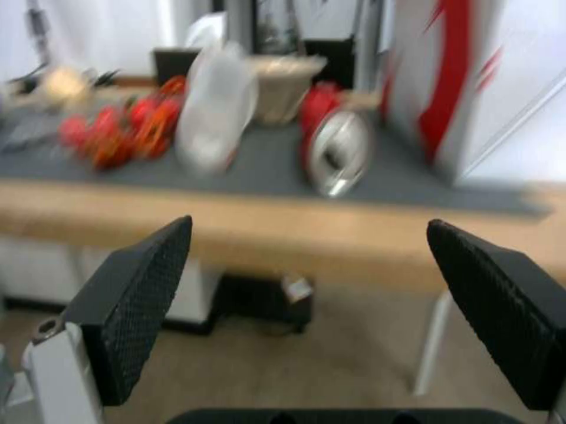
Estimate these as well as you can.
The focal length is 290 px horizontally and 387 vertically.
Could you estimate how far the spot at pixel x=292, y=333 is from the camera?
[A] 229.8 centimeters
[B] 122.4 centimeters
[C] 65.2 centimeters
B

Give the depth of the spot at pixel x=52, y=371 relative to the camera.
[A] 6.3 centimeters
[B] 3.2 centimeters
A

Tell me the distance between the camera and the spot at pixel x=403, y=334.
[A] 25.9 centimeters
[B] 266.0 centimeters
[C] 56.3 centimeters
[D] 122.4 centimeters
D

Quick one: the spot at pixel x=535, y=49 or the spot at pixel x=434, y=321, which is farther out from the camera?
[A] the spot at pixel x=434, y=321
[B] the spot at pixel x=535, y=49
A

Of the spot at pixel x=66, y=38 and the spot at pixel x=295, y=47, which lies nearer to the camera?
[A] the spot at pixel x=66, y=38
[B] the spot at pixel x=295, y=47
A

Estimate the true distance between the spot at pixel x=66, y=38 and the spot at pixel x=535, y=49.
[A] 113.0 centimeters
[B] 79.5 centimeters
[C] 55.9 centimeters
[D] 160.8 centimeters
A

